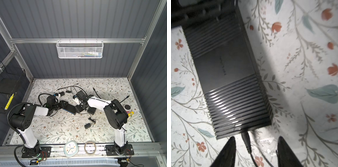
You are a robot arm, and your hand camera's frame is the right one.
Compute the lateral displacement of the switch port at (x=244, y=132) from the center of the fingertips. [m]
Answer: left by 0.012 metres
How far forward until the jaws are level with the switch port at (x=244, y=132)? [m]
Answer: 0.010 metres
